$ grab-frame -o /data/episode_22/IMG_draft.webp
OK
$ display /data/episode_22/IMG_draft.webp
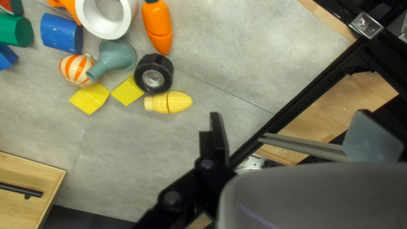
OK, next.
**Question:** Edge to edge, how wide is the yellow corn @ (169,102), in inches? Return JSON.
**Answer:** {"result_in": 1.4}

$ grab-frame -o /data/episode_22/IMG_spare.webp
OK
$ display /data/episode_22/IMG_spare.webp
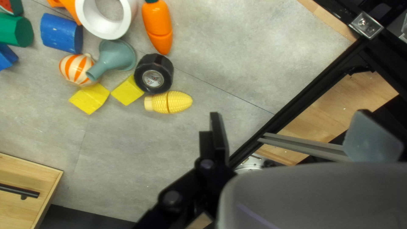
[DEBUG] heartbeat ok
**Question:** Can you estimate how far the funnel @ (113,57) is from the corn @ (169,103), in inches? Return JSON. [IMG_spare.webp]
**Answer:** {"result_in": 4.1}

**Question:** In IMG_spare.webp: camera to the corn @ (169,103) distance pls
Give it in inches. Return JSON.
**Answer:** {"result_in": 14.3}

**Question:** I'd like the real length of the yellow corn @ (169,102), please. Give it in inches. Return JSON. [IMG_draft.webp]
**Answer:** {"result_in": 3.1}

